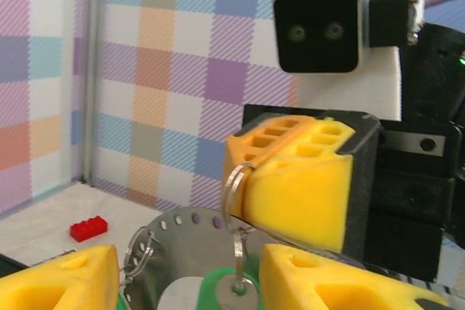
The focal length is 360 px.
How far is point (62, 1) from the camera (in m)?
0.777
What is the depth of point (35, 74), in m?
0.752
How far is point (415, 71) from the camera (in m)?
0.217
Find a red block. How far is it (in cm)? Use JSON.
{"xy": [92, 227], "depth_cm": 67.0}
